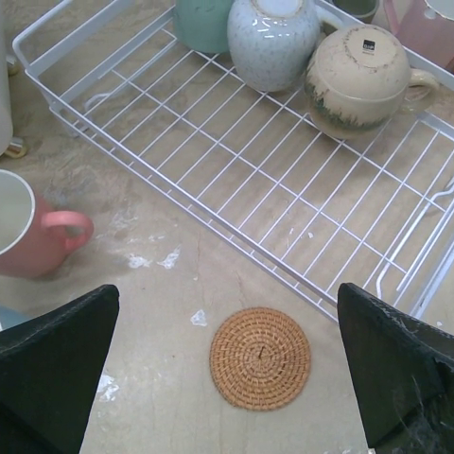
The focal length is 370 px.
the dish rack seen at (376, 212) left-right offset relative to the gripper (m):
right by 0.16
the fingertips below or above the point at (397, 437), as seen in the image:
above
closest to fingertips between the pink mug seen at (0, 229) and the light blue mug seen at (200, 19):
pink mug
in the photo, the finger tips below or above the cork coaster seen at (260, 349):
above
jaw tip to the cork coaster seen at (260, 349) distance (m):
0.24
